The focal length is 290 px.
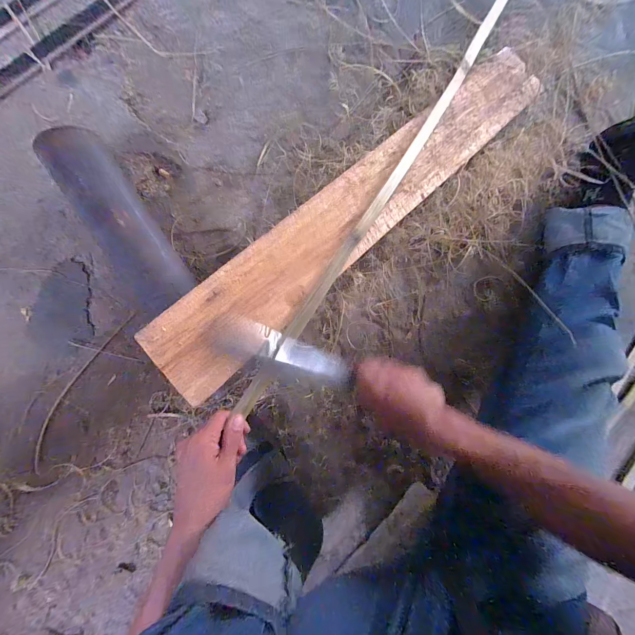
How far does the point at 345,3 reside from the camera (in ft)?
1.80

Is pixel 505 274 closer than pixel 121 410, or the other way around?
pixel 121 410

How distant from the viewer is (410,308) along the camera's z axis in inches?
21.25

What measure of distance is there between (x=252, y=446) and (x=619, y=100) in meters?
1.00

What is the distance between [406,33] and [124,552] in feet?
3.32

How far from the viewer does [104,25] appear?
491 millimetres

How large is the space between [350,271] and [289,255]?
0.14 metres

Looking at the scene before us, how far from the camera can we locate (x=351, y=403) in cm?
51.6

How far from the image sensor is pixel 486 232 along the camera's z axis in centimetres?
55.1

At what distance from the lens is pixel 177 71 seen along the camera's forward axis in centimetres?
51.9

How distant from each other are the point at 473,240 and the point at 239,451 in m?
0.52

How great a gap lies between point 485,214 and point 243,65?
521 mm

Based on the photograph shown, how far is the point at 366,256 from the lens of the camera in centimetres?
51.3

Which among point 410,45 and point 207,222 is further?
point 410,45

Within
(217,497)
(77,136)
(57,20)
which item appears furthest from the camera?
(57,20)

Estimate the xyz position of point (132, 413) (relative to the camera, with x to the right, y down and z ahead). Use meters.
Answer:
(-0.288, 0.149, 0.458)

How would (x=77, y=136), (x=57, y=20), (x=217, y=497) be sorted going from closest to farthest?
(x=217, y=497)
(x=77, y=136)
(x=57, y=20)

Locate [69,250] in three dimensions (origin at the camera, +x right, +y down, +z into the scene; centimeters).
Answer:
(-38.8, -10.5, 45.9)

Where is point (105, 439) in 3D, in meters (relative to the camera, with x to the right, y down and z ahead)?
(-0.324, 0.187, 0.448)

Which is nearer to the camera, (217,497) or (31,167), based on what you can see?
(217,497)

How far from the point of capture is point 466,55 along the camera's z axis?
520mm

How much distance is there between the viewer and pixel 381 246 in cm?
51.6

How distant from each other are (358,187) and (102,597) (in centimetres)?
71.5
